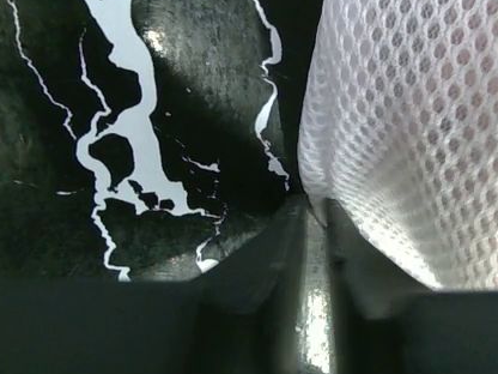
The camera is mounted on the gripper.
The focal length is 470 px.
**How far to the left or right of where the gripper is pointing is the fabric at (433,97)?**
2.9 centimetres right

